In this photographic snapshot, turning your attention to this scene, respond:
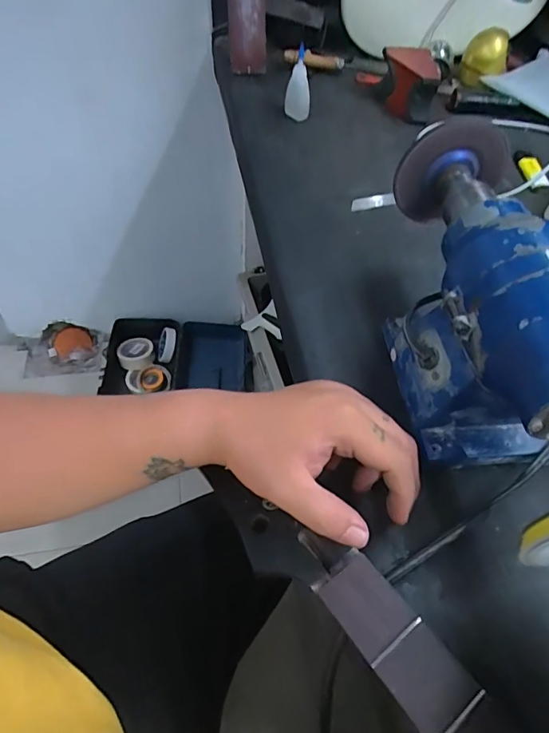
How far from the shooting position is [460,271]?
32.1cm

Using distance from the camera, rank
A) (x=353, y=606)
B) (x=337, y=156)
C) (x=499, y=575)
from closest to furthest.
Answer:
(x=353, y=606)
(x=499, y=575)
(x=337, y=156)

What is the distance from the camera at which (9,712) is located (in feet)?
0.830

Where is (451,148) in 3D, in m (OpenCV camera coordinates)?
(0.150, -0.185, 0.395)

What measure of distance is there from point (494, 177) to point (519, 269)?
17.9 centimetres

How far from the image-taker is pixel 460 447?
1.129ft

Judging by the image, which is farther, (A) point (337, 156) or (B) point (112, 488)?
(A) point (337, 156)

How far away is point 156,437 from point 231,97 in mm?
602

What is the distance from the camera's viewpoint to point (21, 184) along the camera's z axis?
1.055 m

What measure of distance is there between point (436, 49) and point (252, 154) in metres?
0.313

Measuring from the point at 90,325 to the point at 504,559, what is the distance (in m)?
1.225

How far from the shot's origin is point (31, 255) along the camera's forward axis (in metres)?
1.225

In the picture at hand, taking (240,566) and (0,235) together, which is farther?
(0,235)

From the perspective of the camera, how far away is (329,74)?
2.333 ft

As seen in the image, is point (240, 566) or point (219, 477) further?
point (240, 566)

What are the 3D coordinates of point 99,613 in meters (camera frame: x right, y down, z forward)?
(-0.184, 0.259, 0.488)

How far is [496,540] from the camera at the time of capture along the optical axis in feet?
1.050

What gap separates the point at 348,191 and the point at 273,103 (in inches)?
7.93

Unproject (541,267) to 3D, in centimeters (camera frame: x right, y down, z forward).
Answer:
(15.8, -5.9, 27.5)

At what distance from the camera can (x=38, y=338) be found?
52.05 inches

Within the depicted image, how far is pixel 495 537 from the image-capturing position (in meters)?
0.321

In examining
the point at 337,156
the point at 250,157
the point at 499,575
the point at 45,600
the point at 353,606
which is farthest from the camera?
the point at 250,157

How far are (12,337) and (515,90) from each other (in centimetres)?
129.0
